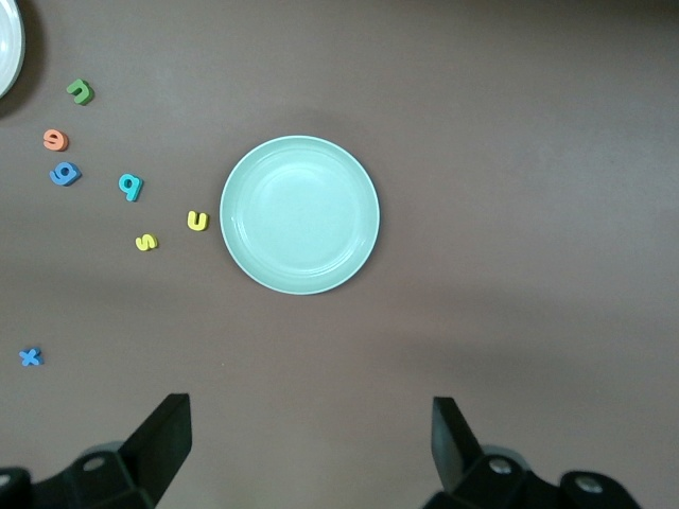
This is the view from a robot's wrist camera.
Q1. If I'm looking through this camera, how far away is the surface at (347, 267), in millimeters? A rough figure will do. Reply in plain English.
A1. The distance from the camera to the surface at (347, 267) is 530 millimeters.

Q2. How far is the surface at (123, 480) from where the picture was taken, in millimeters? A rough figure will do. Reply in plain English.
A2. By my estimate, the surface at (123, 480) is 96 millimeters from the camera.

Q3. Tell me: the surface at (551, 315) or the surface at (81, 484), which is nearer the camera? Reply in plain English.
A3. In this photo, of the surface at (551, 315) and the surface at (81, 484), the one closer to the camera is the surface at (81, 484).

Q4. Please tell me the depth of the surface at (117, 369) as seen from the camera. (Unit: millimeters) A rough figure will do. Reply in plain English.
A4. The surface at (117, 369) appears at a camera distance of 583 millimeters.

Q5. please estimate depth for the surface at (592, 16)
(Unit: millimeters) A rough figure will do. Reply in plain English.
A5. The surface at (592, 16) lies at roughly 487 millimeters from the camera.

